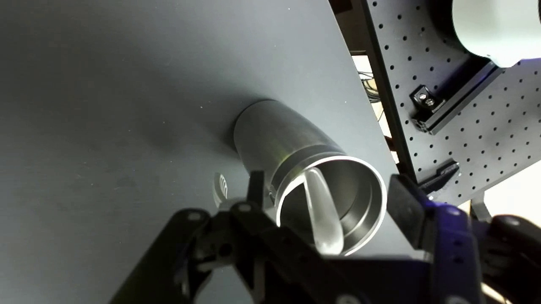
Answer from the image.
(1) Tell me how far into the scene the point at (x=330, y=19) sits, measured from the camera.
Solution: 40.8 centimeters
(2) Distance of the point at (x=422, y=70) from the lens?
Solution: 45.7 centimeters
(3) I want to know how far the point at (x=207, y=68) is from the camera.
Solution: 39.2 centimeters
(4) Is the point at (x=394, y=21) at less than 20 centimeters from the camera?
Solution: nope
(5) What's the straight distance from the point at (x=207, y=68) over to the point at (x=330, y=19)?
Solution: 17.4 centimeters
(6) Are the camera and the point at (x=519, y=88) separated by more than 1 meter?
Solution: nope
